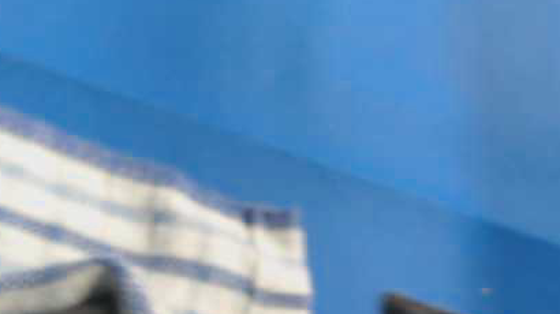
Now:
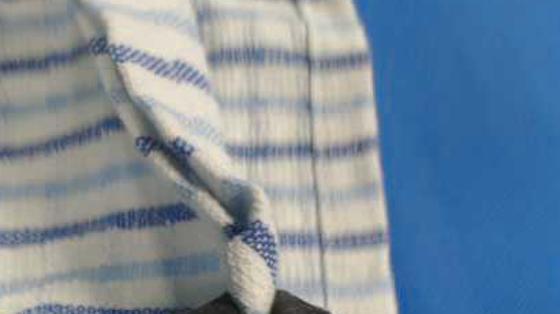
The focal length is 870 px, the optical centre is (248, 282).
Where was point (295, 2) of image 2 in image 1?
[250, 224]
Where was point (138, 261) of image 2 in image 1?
out of view
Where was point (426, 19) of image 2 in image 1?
[355, 267]
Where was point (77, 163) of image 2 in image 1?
out of view
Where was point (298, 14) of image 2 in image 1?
[247, 241]
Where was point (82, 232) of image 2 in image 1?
out of view
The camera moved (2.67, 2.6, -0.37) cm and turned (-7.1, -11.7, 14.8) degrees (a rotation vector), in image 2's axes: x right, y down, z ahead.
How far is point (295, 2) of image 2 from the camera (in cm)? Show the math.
Same point in image 1: (250, 224)
Lens distortion: small
Corrected for the turn = (250, 224) rotated by (7.1, 11.7, -14.8) degrees = (400, 91)
Shift in x = 400 - 295 = 105 px
Pixels from centre = 400 - 248 = 152 px
Depth = (focal length × move right - pixels from centre × move ahead) / shift = (870 × 2.67 - 152 × (-0.37)) / 105 = (2322.9 - (-56.24)) / 105 = 2379.14 / 105 = 22.7 cm
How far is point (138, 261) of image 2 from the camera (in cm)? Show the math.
Same point in image 1: out of view, so can't triangulate
Estimated depth ≈ 19.9 cm
